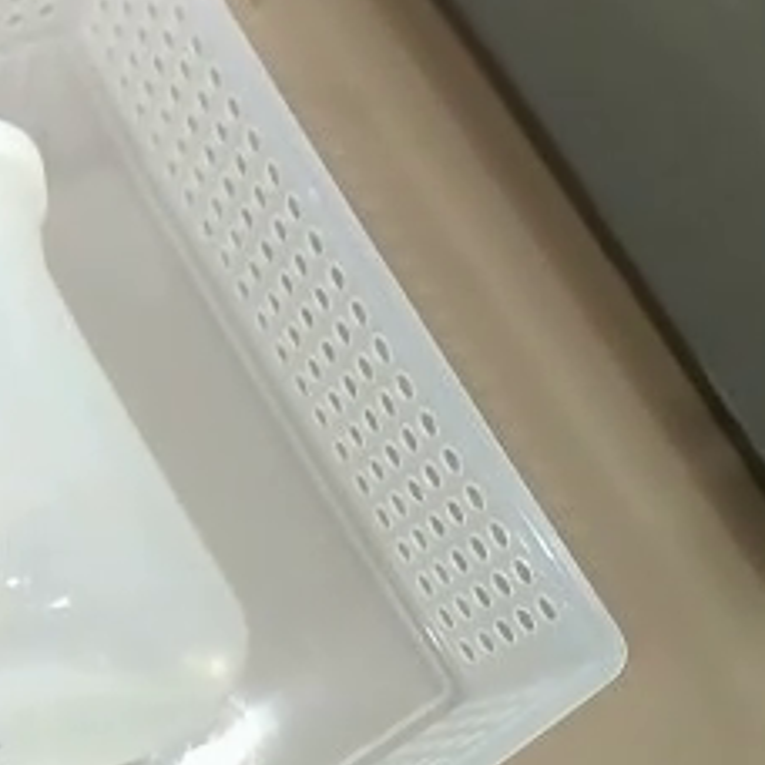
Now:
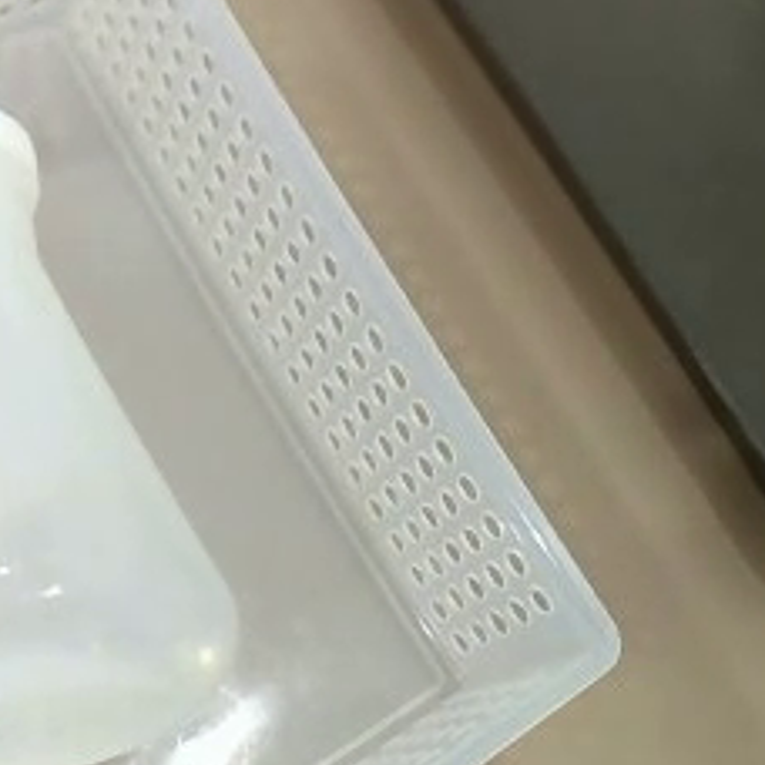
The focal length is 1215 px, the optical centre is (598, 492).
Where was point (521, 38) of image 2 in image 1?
[526, 49]
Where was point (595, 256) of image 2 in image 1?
[600, 266]
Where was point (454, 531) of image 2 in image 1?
[461, 540]
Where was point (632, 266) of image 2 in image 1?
[637, 276]
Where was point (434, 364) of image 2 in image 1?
[441, 374]
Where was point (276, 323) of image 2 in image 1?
[283, 334]
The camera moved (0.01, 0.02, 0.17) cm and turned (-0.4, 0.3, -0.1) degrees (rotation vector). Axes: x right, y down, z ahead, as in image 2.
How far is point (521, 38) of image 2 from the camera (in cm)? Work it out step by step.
In image 1: (526, 49)
Lens distortion: too large to triangulate
Depth ~ 46.2 cm
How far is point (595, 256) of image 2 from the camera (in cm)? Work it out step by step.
In image 1: (600, 266)
Lens distortion: small
With the camera's turn undone = (600, 266) rotated by (0.4, -0.3, 0.1) degrees = (594, 257)
Disparity in x = 594 - 595 = -1 px, too small to triangulate
Depth ~ 45.0 cm
